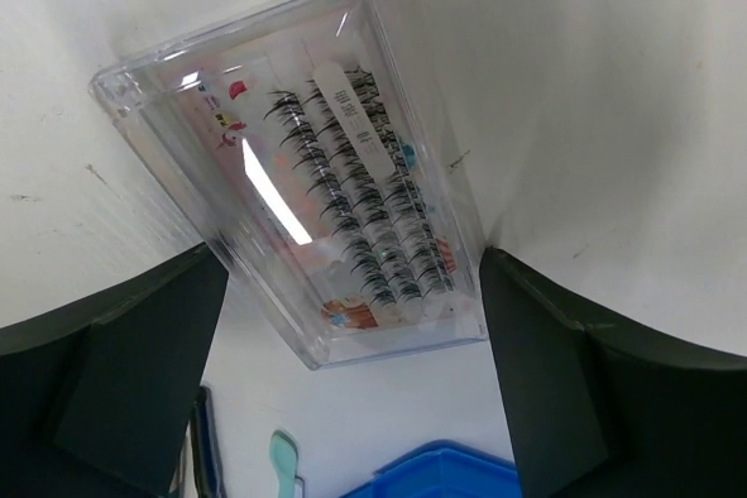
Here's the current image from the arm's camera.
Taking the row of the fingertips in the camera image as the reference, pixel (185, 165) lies above it.
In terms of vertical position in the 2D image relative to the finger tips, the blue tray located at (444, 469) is further down.
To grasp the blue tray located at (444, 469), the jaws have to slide right.
